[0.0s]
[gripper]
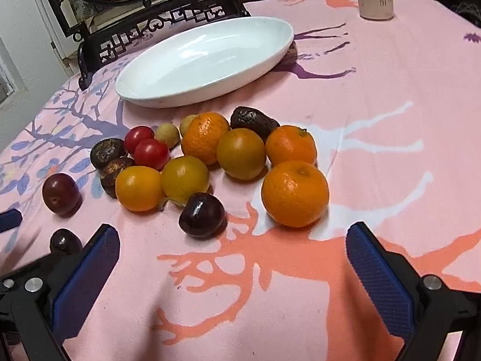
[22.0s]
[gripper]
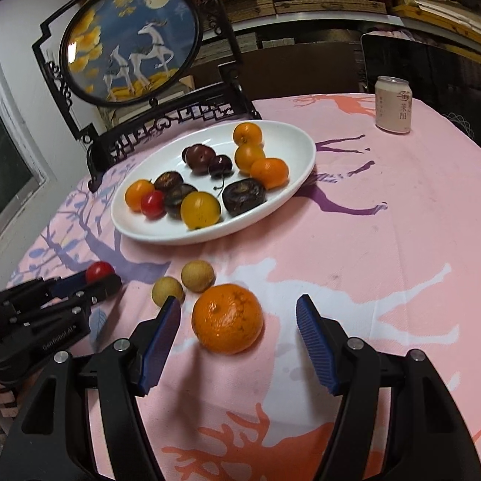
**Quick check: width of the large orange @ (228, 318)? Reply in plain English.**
Probably around 4.4 cm.

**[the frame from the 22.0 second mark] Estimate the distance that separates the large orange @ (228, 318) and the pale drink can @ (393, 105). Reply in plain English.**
36.4 cm

